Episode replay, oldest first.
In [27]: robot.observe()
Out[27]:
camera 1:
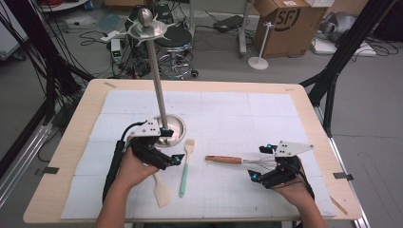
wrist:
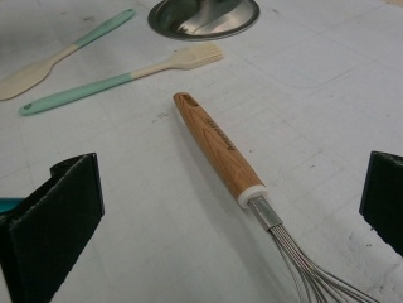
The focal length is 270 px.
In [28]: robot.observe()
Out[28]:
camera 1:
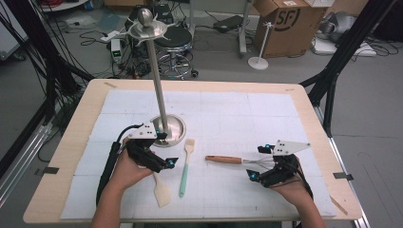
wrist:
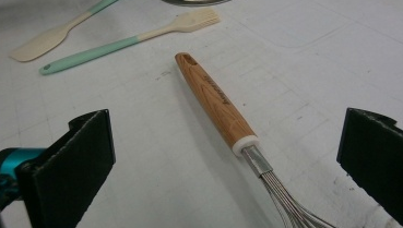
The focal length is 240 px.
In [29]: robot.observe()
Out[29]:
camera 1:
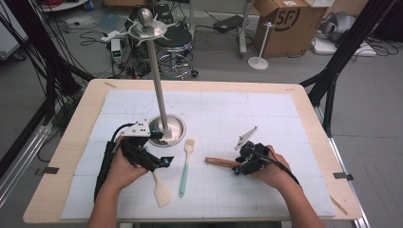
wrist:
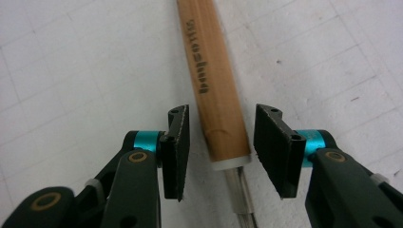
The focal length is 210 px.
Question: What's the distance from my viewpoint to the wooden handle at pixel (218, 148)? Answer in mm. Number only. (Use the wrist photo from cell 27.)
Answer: 180

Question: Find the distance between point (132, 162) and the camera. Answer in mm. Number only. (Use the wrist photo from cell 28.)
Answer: 174

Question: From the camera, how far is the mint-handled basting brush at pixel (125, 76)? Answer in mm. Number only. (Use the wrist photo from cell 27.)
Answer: 270

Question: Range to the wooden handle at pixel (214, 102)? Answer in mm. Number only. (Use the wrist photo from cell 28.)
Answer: 174

